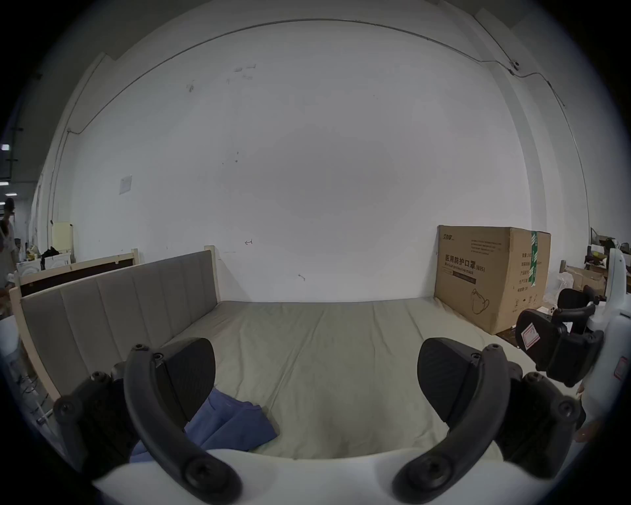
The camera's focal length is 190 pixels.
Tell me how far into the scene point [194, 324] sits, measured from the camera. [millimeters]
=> 799 mm from the camera.
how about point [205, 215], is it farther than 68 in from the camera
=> No
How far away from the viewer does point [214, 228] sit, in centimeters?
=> It's 111.4 cm away.
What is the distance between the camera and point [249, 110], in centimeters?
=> Maybe 100.5 cm.
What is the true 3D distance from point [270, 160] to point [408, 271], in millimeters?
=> Roughly 1136 mm.
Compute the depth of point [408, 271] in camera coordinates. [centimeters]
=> About 113.2 cm.
